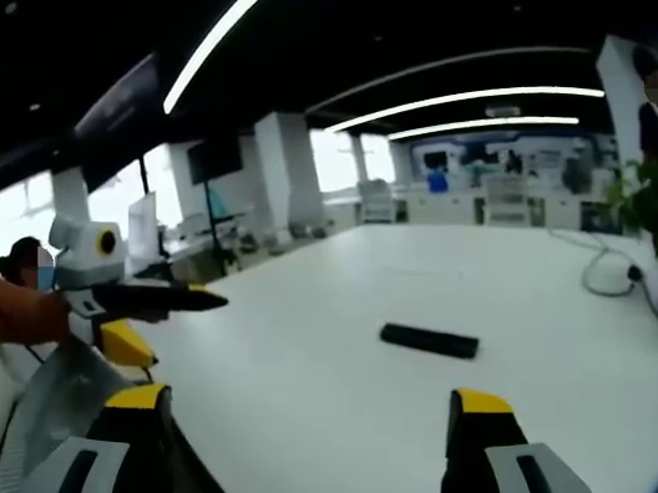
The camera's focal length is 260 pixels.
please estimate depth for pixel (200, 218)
260.1 centimetres
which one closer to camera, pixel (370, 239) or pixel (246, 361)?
Pixel (246, 361)
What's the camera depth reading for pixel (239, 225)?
239.4 centimetres
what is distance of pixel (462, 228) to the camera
101.2 centimetres
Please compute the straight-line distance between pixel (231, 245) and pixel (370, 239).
168.6 centimetres
